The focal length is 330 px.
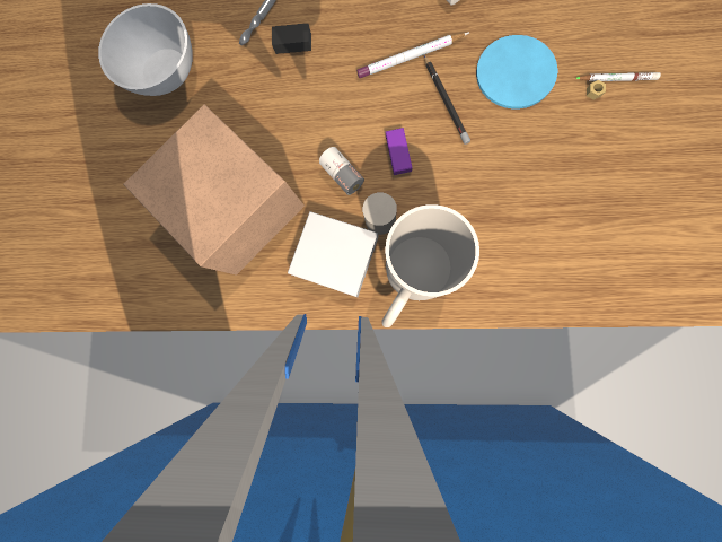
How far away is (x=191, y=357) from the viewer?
134.5 centimetres

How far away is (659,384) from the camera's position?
1194 millimetres

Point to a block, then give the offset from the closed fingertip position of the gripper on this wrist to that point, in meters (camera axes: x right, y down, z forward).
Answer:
[398,151], offset (0.053, -0.152, 0.258)

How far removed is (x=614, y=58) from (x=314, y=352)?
1.19 metres

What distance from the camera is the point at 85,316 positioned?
0.39 m

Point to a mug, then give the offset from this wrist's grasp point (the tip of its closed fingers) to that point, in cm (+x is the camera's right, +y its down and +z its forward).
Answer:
(429, 255), offset (8.5, -3.4, 24.8)

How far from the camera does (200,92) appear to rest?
41.7cm

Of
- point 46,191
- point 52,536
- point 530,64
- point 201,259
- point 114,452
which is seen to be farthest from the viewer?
point 114,452

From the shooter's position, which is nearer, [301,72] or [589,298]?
[589,298]

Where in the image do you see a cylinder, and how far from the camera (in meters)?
(379,212), 0.338 meters

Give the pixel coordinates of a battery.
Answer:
(341, 171)

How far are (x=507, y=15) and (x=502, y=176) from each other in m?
0.20

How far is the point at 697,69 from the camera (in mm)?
370

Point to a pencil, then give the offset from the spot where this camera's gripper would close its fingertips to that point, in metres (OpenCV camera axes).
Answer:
[447, 102], offset (0.109, -0.212, 0.264)

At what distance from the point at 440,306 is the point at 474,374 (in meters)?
1.01

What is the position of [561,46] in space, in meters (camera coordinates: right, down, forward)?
(0.234, -0.261, 0.386)

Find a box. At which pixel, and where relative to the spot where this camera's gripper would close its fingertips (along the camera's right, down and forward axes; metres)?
(333, 254), offset (-0.020, -0.035, 0.238)

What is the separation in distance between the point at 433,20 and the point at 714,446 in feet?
5.42

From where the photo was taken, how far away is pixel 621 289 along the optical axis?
34.9 centimetres

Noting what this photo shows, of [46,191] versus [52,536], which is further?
[52,536]

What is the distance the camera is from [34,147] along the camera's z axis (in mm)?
427

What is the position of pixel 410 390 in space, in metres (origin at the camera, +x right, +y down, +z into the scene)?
(0.187, 0.454, 1.261)

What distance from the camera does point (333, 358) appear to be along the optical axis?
4.260 feet
